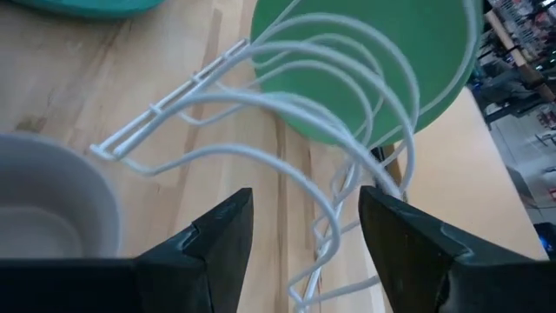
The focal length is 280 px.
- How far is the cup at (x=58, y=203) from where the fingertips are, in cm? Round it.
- Around 18 cm.
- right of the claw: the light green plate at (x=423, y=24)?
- Yep.
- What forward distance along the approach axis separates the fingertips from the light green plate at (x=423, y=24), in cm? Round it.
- Around 22 cm.
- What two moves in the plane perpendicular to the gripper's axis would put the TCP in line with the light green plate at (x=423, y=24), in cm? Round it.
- Right by 14 cm; up by 8 cm.
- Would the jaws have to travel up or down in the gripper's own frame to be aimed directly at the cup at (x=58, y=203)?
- Down.
